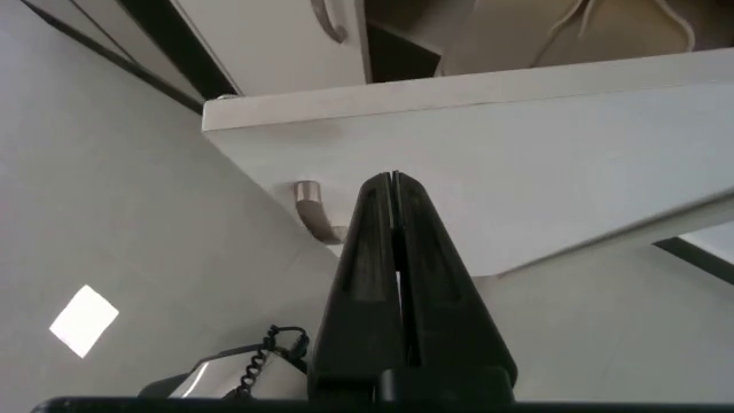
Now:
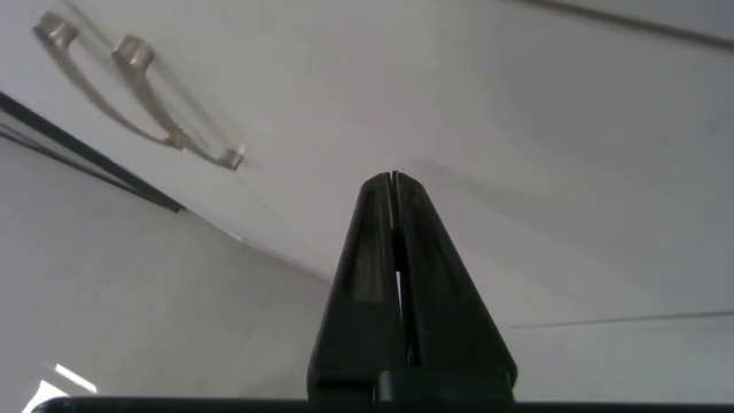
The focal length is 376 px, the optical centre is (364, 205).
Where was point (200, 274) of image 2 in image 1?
[259, 201]
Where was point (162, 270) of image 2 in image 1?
[225, 192]
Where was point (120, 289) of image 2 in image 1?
[188, 204]
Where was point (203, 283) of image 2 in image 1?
[261, 210]
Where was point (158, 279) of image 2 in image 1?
[222, 200]
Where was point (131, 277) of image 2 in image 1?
[197, 194]
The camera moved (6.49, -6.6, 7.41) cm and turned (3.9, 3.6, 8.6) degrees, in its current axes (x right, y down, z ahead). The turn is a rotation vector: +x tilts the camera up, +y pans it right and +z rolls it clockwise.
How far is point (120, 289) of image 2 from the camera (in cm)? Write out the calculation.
In image 1: (188, 204)
Lens distortion: small
Corrected for the turn = (188, 204) rotated by (-3.9, -3.6, -8.6) degrees = (161, 259)
Disparity in x = 161 - 120 = 41 px
Pixels from centre = 161 - 364 = -203 px
Depth = (focal length * move right - pixels from centre * move ahead) / disparity = (376 * 6.49 - (-203) * 7.41) / 41 = (2440.24 - (-1504.23)) / 41 = 3944.47 / 41 = 96.2 cm
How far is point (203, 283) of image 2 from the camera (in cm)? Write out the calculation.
In image 1: (261, 210)
Lens distortion: small
Corrected for the turn = (261, 210) rotated by (-3.9, -3.6, -8.6) degrees = (239, 253)
Disparity in x = 239 - 203 = 36 px
Pixels from centre = 239 - 364 = -125 px
Depth = (focal length * move right - pixels from centre * move ahead) / disparity = (376 * 6.49 - (-125) * 7.41) / 36 = (2440.24 - (-926.25)) / 36 = 3366.49 / 36 = 93.5 cm
